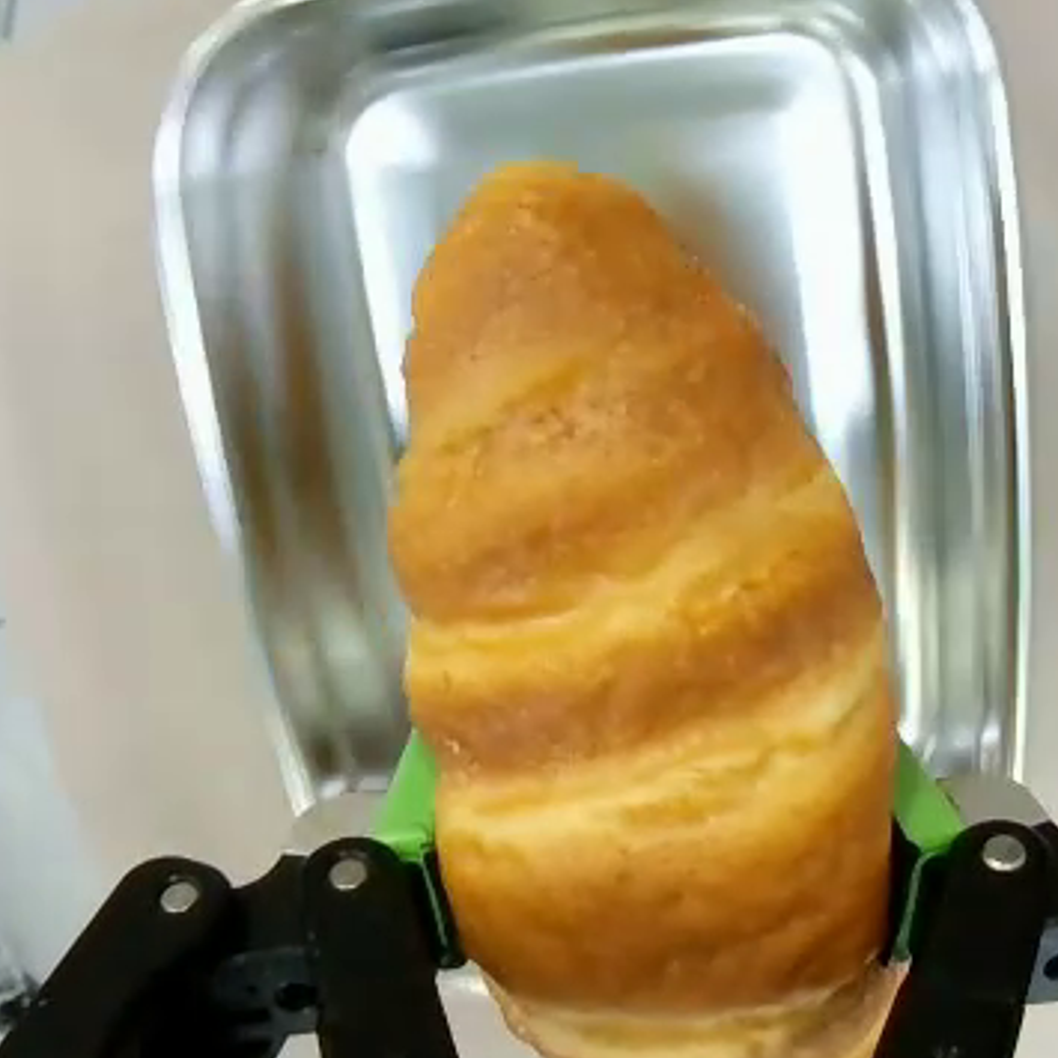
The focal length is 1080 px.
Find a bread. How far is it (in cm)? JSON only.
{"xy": [654, 695], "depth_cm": 9.6}
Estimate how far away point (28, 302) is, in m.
0.227
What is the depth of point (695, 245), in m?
0.203
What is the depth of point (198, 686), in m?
0.247
